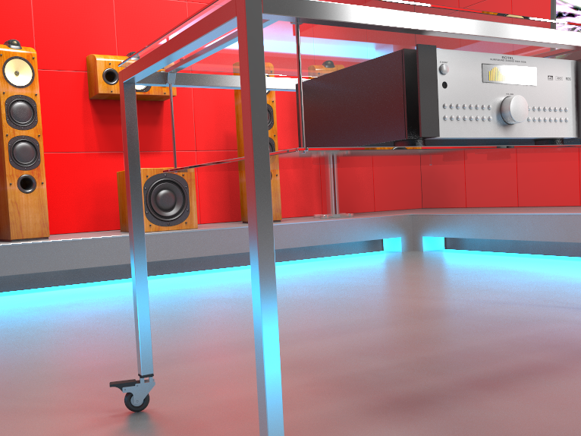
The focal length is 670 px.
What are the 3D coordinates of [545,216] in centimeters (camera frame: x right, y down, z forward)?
(137, -1, 361)

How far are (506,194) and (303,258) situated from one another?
161 cm

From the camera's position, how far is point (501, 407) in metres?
1.25

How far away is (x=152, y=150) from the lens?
4.43 m

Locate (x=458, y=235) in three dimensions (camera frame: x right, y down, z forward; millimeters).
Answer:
(1041, 106, 4172)

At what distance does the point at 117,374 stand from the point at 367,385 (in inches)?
24.6

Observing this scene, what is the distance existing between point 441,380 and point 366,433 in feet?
1.17

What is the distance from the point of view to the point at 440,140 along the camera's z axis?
114 cm

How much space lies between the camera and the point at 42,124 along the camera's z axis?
4.08 meters

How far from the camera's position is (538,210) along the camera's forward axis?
398 cm

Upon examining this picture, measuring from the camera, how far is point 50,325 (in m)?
2.38

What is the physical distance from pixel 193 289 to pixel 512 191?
2664mm

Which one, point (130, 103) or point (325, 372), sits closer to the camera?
point (130, 103)

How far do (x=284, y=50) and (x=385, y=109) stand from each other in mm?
256

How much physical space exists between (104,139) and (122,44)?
62 centimetres

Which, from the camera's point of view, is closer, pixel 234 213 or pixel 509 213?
pixel 509 213

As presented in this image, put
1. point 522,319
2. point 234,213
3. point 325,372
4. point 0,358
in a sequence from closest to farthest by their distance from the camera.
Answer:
point 325,372, point 0,358, point 522,319, point 234,213

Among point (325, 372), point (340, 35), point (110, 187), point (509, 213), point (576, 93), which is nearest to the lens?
point (340, 35)

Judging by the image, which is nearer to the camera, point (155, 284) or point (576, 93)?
point (576, 93)

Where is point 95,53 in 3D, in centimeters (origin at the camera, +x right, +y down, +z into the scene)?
(-122, -103, 424)

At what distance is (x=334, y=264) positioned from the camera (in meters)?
3.92

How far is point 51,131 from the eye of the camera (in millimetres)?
4109

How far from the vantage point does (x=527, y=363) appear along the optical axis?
1.56 metres
